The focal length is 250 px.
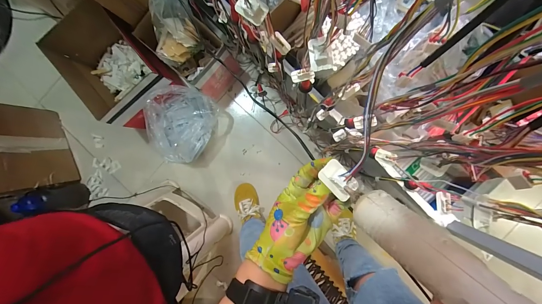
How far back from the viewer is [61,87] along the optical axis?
1233 millimetres

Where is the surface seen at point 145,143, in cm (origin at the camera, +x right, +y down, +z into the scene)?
(-54.3, -3.7, 109.5)

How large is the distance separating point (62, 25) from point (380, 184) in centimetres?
139.7

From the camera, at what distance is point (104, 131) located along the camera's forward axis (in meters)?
1.13

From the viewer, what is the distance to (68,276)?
1.078 feet

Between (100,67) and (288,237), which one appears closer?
(288,237)

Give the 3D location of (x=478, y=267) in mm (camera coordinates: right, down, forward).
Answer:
(138, 77, 168)

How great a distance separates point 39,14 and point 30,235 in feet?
4.64

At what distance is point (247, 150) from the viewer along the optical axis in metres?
1.06

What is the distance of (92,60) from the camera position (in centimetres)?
113.9

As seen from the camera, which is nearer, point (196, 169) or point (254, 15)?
point (254, 15)

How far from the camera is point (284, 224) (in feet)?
0.93

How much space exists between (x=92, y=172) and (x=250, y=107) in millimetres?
801

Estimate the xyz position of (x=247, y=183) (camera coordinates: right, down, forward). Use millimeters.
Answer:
(-96, 127, 1011)

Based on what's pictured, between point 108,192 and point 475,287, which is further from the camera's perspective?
point 108,192

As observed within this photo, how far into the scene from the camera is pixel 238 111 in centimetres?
105.2

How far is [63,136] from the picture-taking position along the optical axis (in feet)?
3.79

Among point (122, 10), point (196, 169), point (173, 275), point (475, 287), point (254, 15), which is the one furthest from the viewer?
point (196, 169)

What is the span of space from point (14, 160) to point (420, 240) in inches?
49.67

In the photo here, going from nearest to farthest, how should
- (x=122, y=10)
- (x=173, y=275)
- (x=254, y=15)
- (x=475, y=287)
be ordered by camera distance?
(x=475, y=287) → (x=254, y=15) → (x=173, y=275) → (x=122, y=10)

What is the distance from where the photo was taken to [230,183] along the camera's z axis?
106.8 cm

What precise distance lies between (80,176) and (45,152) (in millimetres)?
171

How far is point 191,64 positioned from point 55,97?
2.488 feet
